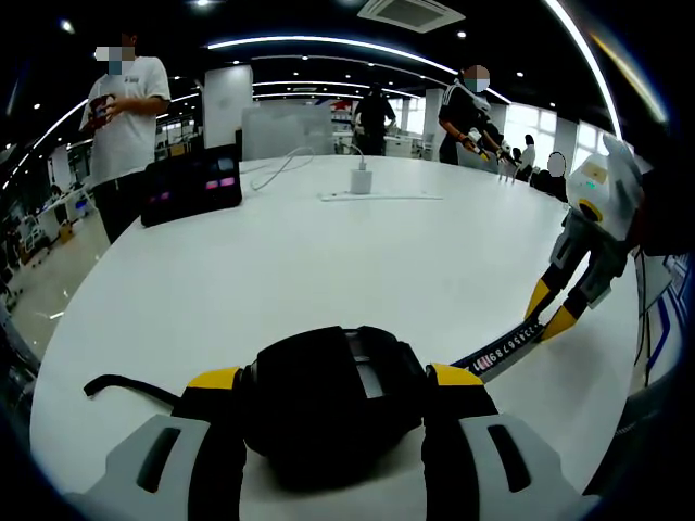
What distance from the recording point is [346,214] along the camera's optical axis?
0.394 m

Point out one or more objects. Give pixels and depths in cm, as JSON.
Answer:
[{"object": "black tape measure case", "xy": [331, 395], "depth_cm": 6.5}]

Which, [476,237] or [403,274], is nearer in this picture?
[403,274]

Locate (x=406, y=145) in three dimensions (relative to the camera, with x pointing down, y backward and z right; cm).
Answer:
(-211.6, -361.6, 115.8)

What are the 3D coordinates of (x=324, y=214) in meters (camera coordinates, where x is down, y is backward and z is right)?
(-0.086, -0.389, -0.030)

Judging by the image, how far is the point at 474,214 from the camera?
458 millimetres

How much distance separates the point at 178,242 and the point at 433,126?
615.1 centimetres

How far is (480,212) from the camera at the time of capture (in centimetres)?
48.1

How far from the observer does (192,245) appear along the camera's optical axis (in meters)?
0.290

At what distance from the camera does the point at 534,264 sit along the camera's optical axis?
0.298 meters

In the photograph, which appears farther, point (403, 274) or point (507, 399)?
point (403, 274)

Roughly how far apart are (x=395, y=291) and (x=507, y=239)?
310 millimetres

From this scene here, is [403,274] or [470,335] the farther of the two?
[403,274]

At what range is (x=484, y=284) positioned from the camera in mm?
252

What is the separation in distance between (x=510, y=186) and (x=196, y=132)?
5203 mm

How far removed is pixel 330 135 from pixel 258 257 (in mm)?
974

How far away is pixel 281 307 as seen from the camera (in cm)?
20.7

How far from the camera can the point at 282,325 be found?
0.190m
